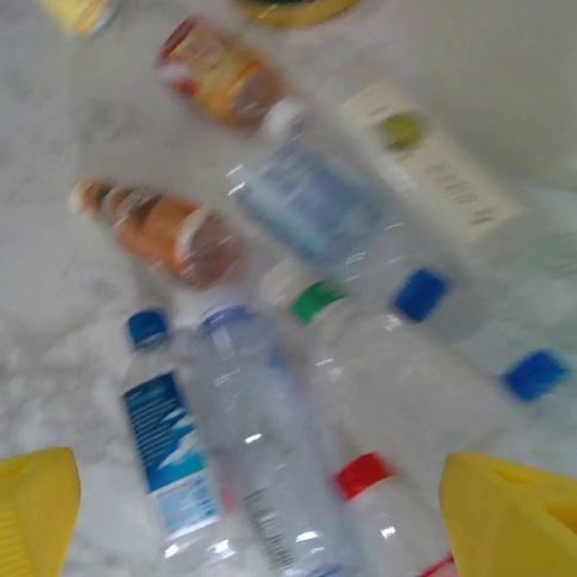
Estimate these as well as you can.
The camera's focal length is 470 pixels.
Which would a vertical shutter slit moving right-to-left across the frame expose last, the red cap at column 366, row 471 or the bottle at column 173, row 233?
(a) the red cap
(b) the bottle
(b) the bottle
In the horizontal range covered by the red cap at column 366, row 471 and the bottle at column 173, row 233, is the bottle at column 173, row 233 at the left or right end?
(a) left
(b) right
(a) left
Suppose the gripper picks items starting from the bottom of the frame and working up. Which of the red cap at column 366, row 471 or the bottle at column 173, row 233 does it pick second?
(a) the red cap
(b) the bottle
(b) the bottle
